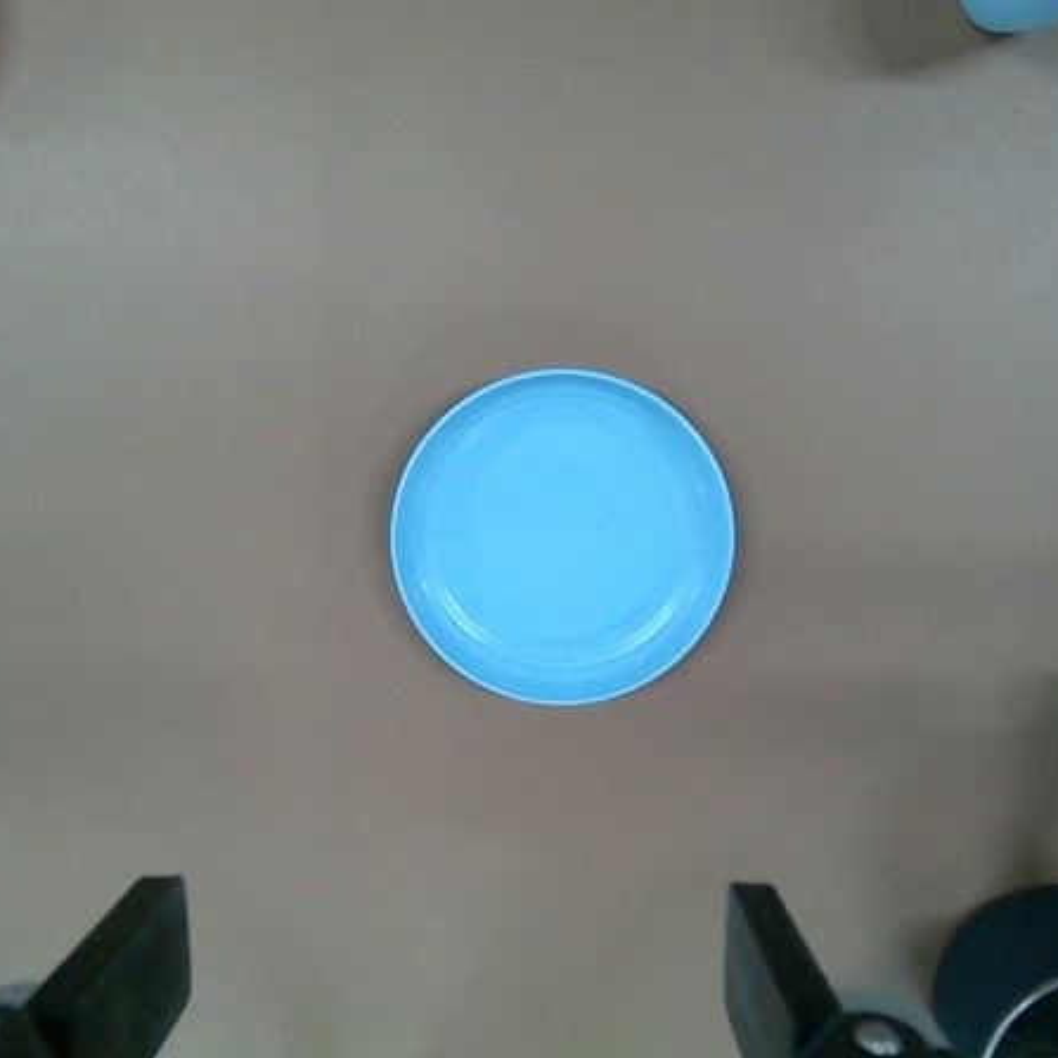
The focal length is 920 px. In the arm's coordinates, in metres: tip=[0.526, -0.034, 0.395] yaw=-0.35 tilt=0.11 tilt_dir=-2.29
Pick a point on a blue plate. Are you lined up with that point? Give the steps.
Blue plate: at (564, 536)
Going straight down, the gripper lands at: (528, 527)
Error right in the picture ≈ 0.021 m
Error up in the picture ≈ -0.006 m
Picture right, in the arm's axes = (cos(yaw), sin(yaw)) = (cos(-0.35), sin(-0.35)) = (0.939, -0.343)
Picture up, in the arm's axes = (-sin(yaw), cos(yaw)) = (0.343, 0.939)
Move = error right × picture right + error up × picture up = 0.021 × (0.939, -0.343) + (-0.006) × (0.343, 0.939) = (0.018, -0.013) m
Target = tip + move = (0.526, -0.034) + (0.018, -0.013) = (0.544, -0.047) m
Distance to move = √(0.018² + (-0.013)²) = 0.022 m
Lined up (within 0.02 m)? 0.022 ≥ 0.02, so no
